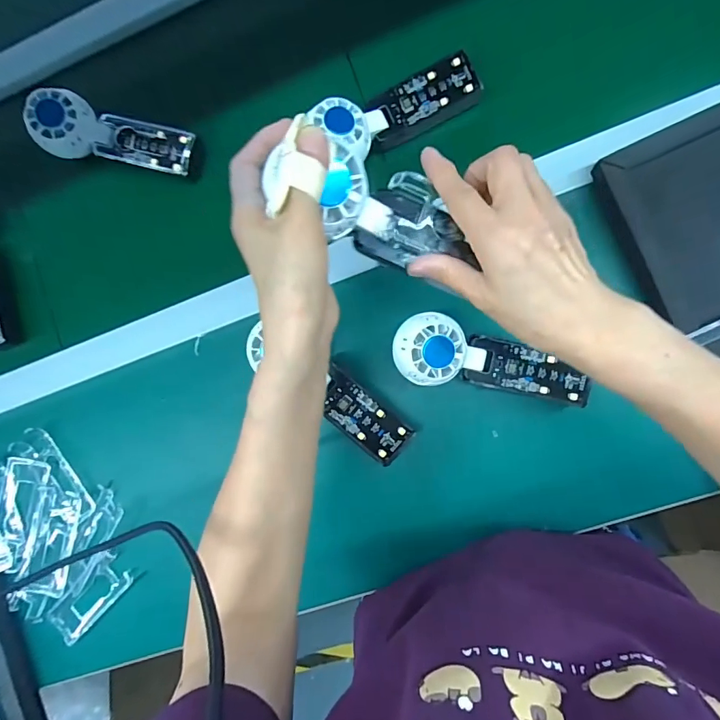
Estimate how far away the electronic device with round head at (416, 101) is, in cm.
41.4
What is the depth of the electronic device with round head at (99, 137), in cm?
44.9
